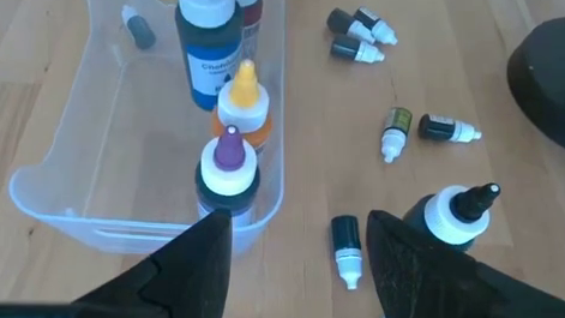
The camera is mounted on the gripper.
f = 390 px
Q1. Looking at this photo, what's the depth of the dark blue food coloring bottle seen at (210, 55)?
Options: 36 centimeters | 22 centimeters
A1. 22 centimeters

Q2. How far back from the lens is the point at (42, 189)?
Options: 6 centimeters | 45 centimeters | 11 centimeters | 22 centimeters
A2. 22 centimeters

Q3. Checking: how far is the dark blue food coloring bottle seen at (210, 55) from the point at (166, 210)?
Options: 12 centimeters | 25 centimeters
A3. 12 centimeters

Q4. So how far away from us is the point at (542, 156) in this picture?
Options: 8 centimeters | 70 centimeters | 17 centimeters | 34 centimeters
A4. 34 centimeters

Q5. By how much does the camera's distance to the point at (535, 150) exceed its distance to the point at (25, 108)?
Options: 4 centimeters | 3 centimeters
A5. 4 centimeters

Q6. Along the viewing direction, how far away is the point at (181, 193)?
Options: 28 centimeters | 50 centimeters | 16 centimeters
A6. 28 centimeters

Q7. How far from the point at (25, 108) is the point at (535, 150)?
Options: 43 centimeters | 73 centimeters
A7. 43 centimeters

